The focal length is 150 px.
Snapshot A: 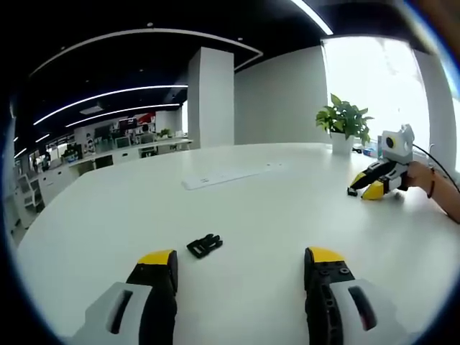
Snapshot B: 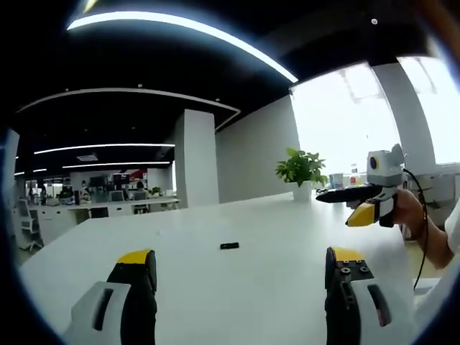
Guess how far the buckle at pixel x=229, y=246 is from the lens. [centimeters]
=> 32 centimeters.
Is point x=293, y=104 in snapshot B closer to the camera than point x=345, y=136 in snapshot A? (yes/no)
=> No.
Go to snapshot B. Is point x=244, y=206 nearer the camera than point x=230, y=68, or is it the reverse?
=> Point x=244, y=206.
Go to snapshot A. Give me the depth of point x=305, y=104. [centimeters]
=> 210 centimeters.
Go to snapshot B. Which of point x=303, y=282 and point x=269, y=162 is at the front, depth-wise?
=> Point x=303, y=282.
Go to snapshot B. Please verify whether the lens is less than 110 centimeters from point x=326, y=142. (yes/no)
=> No.
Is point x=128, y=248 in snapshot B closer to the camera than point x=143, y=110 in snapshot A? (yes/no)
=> Yes.
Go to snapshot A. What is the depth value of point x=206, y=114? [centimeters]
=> 227 centimeters.
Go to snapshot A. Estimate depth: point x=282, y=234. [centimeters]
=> 15 centimeters.
